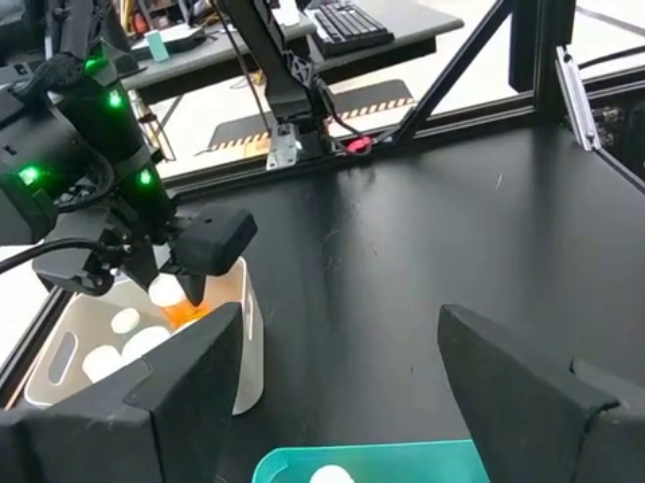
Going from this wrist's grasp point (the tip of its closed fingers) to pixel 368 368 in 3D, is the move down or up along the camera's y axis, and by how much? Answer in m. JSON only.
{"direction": "down", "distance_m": 0.098}

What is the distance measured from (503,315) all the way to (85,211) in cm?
37.2

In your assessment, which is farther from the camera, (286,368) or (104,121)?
(286,368)

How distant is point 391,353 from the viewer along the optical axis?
0.412m

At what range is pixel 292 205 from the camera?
65.2 cm

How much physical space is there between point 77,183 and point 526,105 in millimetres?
666

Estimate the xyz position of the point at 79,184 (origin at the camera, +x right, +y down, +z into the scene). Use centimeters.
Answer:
(-15.6, -3.7, 27.1)

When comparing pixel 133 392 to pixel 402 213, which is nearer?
pixel 133 392

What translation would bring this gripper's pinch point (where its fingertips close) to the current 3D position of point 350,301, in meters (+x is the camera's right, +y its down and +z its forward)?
(0.024, 0.045, 0.366)

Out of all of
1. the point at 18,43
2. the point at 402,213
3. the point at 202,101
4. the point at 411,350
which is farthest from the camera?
the point at 202,101

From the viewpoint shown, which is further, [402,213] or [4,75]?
[402,213]

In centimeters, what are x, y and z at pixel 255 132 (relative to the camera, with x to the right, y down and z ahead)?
(-44.2, -72.2, 286.0)

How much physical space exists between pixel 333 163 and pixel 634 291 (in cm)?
44.1

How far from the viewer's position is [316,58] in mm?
980

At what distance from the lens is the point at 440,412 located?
0.359 m

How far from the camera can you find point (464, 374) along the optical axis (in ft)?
0.305

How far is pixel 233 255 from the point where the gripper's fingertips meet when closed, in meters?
0.223

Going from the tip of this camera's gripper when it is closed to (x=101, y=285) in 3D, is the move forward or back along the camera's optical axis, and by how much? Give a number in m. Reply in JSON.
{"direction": "forward", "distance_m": 0.180}

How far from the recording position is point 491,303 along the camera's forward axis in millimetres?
432

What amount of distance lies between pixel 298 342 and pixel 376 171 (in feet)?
1.078

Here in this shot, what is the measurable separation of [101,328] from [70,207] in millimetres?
242

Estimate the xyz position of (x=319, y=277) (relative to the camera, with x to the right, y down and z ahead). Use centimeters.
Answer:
(-0.5, 4.2, 51.5)

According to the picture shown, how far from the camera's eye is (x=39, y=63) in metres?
0.243

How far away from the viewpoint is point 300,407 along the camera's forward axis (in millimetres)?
389

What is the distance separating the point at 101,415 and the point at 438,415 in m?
0.348

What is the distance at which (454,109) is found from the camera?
0.732 m

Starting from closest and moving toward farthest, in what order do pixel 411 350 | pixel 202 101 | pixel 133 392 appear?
pixel 133 392 < pixel 411 350 < pixel 202 101
